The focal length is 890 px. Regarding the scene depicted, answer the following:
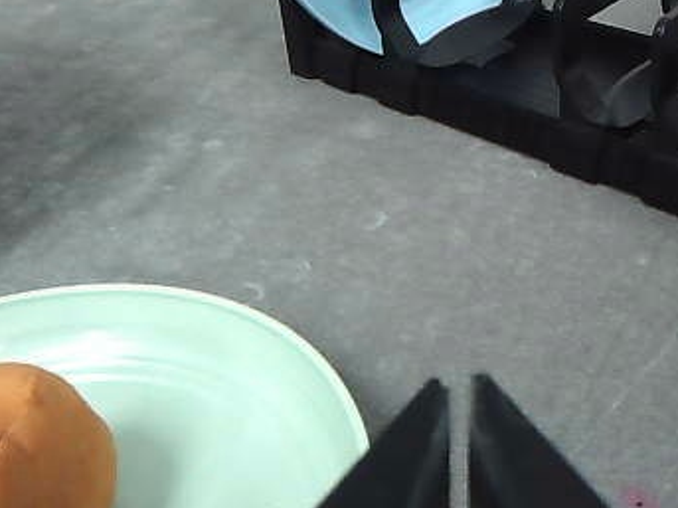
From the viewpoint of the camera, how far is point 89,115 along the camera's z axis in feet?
1.597

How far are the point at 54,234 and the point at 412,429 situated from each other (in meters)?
0.318

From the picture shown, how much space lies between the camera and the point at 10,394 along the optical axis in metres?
0.237

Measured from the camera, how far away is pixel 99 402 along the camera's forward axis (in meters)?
0.302

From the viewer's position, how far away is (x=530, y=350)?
30.4cm

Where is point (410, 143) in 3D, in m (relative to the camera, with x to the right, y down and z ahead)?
(0.034, -0.053, 0.428)

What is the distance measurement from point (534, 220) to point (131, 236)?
0.555 ft

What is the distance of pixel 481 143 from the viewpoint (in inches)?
16.56

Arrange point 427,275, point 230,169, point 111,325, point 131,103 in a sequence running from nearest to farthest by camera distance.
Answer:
point 111,325
point 427,275
point 230,169
point 131,103

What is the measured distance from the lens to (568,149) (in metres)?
0.383

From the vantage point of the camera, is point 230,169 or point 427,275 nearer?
point 427,275

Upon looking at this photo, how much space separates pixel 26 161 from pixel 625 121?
0.283 m

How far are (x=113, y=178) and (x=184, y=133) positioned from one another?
0.153 feet

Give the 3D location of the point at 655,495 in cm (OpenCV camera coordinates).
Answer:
(9.0, 6.9, 25.1)

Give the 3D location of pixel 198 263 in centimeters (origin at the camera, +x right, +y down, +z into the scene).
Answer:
(-5.5, 0.4, 36.9)

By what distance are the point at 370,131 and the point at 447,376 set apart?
0.175 m

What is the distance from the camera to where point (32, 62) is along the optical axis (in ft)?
1.813

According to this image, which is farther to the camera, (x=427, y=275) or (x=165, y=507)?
(x=427, y=275)

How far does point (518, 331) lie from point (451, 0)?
0.253 metres

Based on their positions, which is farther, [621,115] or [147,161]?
[147,161]

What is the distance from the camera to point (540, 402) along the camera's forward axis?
0.936ft

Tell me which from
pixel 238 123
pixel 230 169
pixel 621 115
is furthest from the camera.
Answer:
pixel 238 123

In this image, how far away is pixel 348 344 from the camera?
1.048 feet
